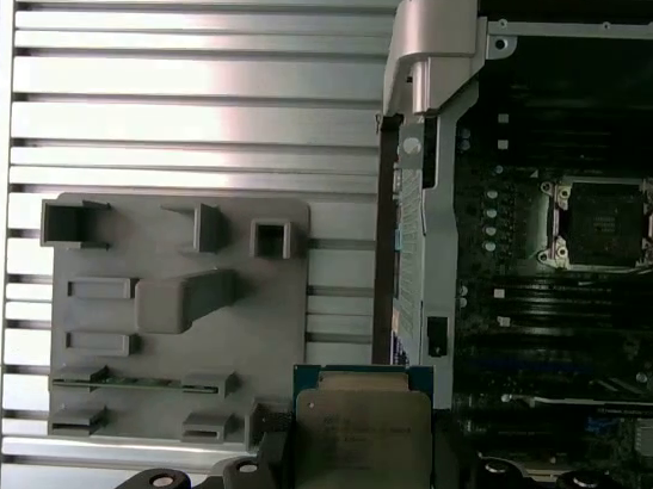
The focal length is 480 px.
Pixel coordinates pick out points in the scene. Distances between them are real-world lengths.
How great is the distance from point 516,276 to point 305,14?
28.1 centimetres

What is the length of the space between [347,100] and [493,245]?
0.170 meters

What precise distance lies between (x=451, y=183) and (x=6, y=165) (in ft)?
1.277

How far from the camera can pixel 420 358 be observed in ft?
0.758

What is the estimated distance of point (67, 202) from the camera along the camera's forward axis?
1.222 ft

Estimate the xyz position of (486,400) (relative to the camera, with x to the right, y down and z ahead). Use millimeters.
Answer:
(127, 124, 374)

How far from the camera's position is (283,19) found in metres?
0.406

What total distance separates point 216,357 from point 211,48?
0.869 feet

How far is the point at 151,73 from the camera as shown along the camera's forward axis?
41.1cm

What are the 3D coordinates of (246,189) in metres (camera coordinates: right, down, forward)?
(-0.068, -0.047, 0.407)

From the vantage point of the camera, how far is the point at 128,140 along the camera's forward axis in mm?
412

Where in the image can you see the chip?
(361, 444)

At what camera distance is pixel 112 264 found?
1.329 ft

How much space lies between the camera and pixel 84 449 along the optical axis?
0.412 meters

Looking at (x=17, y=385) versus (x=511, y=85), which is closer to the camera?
(x=511, y=85)

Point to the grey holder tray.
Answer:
[182, 313]

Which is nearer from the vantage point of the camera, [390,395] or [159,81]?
[390,395]

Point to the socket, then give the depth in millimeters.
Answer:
[604, 224], 369 millimeters

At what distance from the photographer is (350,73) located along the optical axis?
0.403 metres

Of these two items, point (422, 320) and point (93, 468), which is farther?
point (93, 468)
